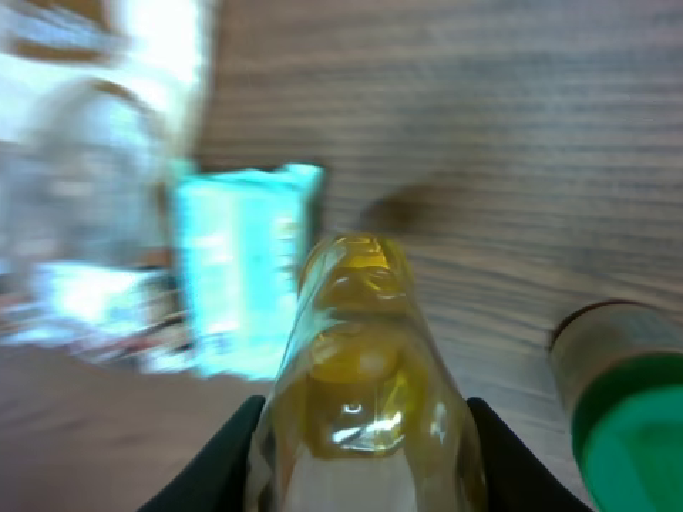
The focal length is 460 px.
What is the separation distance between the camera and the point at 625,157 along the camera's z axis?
0.662 ft

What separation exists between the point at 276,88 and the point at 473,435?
209 mm

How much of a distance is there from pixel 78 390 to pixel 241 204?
0.201 metres

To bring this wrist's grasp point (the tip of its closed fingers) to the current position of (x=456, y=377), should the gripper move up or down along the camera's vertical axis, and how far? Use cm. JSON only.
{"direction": "down", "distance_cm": 3.3}

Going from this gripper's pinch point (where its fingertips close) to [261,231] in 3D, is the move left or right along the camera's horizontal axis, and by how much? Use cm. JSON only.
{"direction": "left", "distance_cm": 4.7}

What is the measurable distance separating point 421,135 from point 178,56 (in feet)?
0.414

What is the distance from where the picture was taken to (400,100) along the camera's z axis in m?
0.224

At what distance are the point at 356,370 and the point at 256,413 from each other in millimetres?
20

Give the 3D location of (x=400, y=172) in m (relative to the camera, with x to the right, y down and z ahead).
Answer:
(0.030, -0.042, 0.233)

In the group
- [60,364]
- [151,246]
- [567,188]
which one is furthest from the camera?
[60,364]

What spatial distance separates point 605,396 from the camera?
157 mm

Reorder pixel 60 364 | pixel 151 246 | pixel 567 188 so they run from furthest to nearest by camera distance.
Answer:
pixel 60 364 > pixel 151 246 > pixel 567 188

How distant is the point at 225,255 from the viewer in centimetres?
24.4

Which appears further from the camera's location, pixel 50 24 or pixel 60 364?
pixel 60 364

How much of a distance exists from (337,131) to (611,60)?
0.429 feet

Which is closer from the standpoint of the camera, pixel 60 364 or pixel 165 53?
pixel 165 53

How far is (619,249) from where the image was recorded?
211mm

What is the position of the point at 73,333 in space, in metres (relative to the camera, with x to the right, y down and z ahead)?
(-0.157, 0.046, 0.284)

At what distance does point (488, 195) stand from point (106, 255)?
0.201 metres

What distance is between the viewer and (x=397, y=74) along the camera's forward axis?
8.74 inches

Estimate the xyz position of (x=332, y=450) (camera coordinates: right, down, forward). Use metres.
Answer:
(-0.001, 0.032, 0.076)

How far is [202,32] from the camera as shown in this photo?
9.02 inches

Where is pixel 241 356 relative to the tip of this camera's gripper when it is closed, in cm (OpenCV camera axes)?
(-6.3, 2.2, 17.0)

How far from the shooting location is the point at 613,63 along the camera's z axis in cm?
19.5

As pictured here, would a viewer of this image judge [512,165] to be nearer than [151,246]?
Yes

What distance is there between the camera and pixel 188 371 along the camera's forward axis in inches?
11.79

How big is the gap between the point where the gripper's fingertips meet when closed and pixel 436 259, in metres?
0.153
